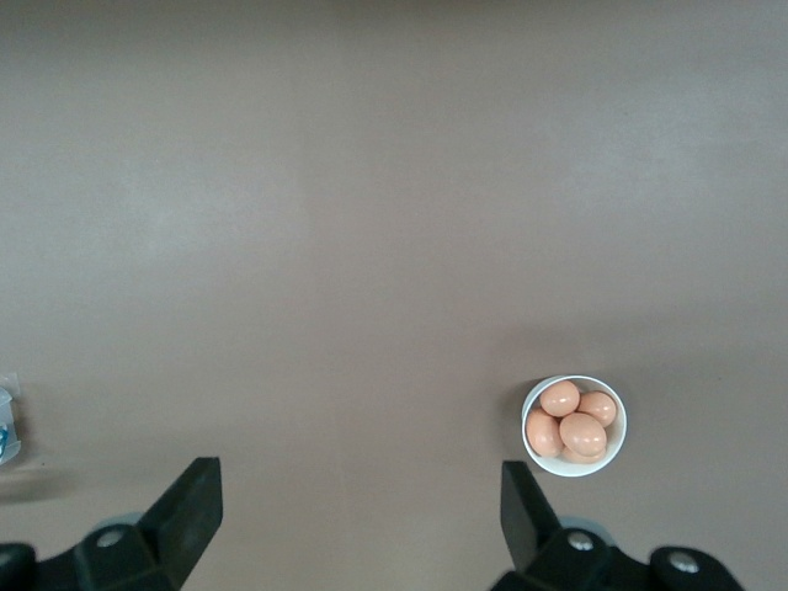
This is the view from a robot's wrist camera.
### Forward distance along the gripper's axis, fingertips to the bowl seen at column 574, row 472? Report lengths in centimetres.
35.0 cm

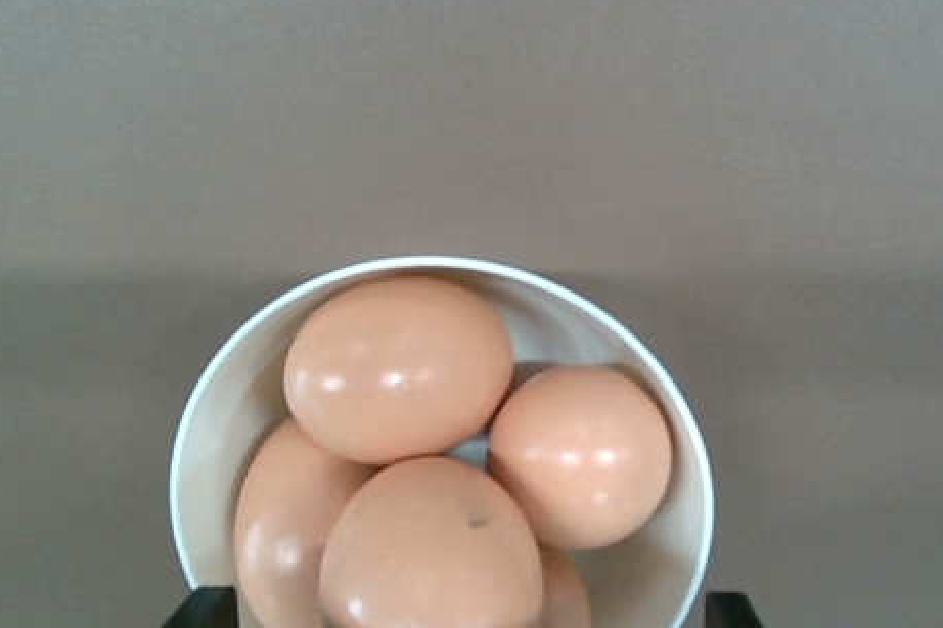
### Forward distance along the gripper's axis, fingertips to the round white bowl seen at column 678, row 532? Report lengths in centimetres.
2.9 cm

